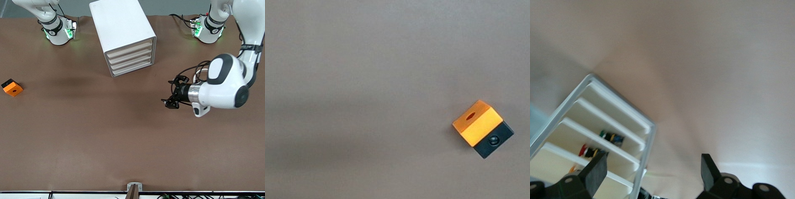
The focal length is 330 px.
Estimate how far from the lens the orange block at (478, 121) is.
(A) 11 in
(B) 16 in
(C) 23 in
C
Estimate how far from the lens the spot at (502, 158) is.
(A) 26 in
(B) 55 in
(C) 80 in
(D) 38 in
A
Estimate how far from the lens the spot at (431, 125) is.
(A) 3 in
(B) 13 in
(C) 26 in
(D) 6 in
C
Estimate how far from the lens the spot at (281, 50) is.
(A) 39 in
(B) 24 in
B
Estimate how far from the lens the spot at (316, 100) is.
(A) 12 in
(B) 6 in
(C) 25 in
C
Estimate how far from the lens the spot at (448, 60) is.
(A) 87 in
(B) 46 in
(C) 25 in
C
The spot at (355, 22): more than 58 in from the lens or not?
(A) Yes
(B) No
B
Along the viewing direction, how far away is the spot at (383, 10)?
(A) 24 in
(B) 38 in
A
